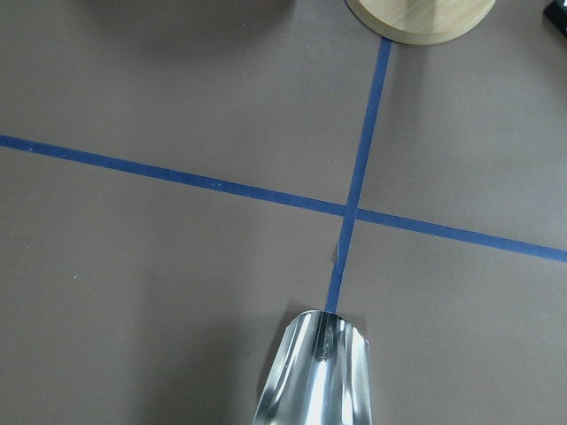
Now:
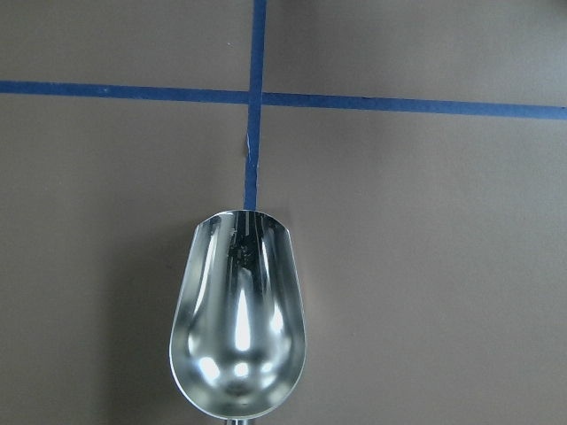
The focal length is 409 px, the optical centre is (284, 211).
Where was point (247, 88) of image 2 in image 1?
[345, 203]
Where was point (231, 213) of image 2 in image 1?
[317, 313]
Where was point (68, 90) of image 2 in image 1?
[186, 179]
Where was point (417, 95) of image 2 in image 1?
[495, 232]
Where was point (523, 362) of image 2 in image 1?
out of view
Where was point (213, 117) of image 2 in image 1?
[310, 223]
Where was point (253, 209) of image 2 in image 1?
[334, 311]
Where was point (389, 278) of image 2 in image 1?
[447, 394]
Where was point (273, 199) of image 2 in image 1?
[352, 305]
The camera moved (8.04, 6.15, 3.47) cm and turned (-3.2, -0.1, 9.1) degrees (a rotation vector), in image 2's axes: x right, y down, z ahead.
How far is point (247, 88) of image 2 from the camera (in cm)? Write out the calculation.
Match in image 1: (345, 203)
Lens distortion: small
With the camera's turn undone = (345, 203) rotated by (3.2, 0.1, -9.1) degrees = (342, 171)
Disparity in x = 342 − 247 = 95 px
Pixels from centre = 342 − 284 = 58 px
Depth = (focal length × move right − pixels from centre × move ahead) ÷ disparity = (409 × 8.04 − 58 × 3.47) ÷ 95 = (3288.36 − 201.26) ÷ 95 = 3087.1 ÷ 95 = 32.5 cm
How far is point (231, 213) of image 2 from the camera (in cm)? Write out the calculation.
Match in image 1: (317, 313)
Lens distortion: small
With the camera's turn undone = (317, 313) rotated by (3.2, 0.1, -9.1) degrees = (331, 283)
Disparity in x = 331 − 231 = 100 px
Pixels from centre = 331 − 284 = 47 px
Depth = (focal length × move right − pixels from centre × move ahead) ÷ disparity = (409 × 8.04 − 47 × 3.47) ÷ 100 = (3288.36 − 163.09) ÷ 100 = 3125.27 ÷ 100 = 31.3 cm
